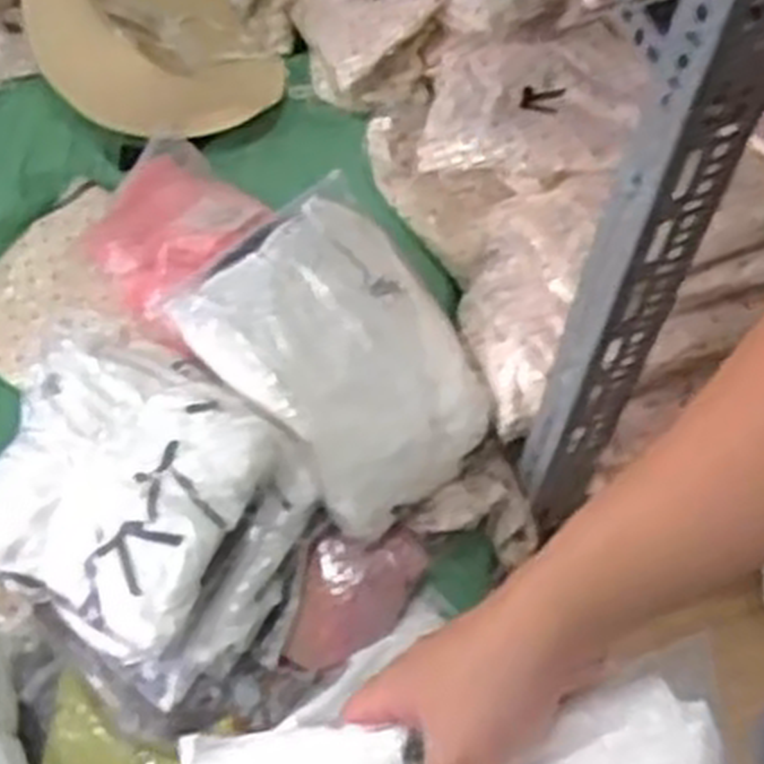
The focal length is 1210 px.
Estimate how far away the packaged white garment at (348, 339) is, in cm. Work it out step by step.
Opposite edges: (250, 238), (449, 481)
True size ≈ 32.5 cm
Apparent size = sqrt((449 - 250)^2 + (481 - 238)^2) = 314 px
Distance from the camera = focal length * true size / apparent size = 1210 * 32.5 / 314 = 125.2 cm
